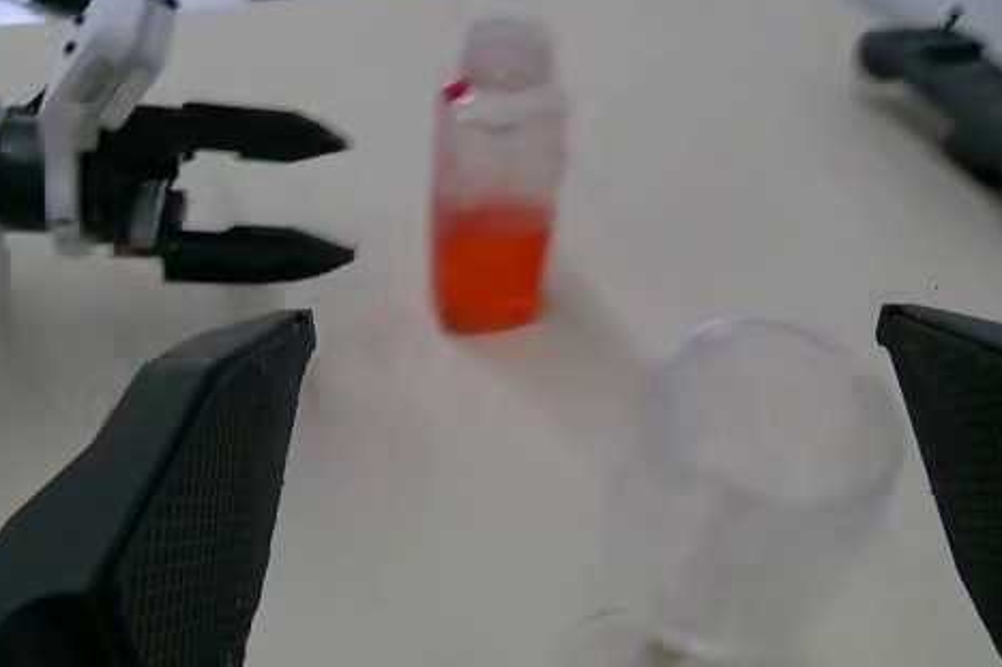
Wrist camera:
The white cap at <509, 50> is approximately 0.04 meters in width.
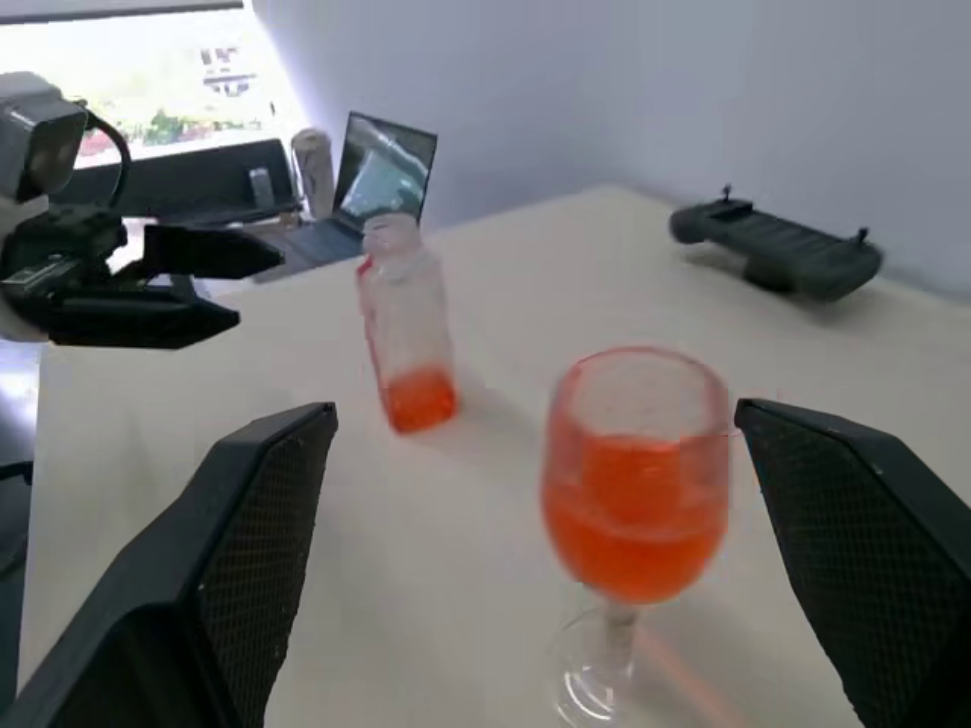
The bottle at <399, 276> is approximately 0.05 meters in width.
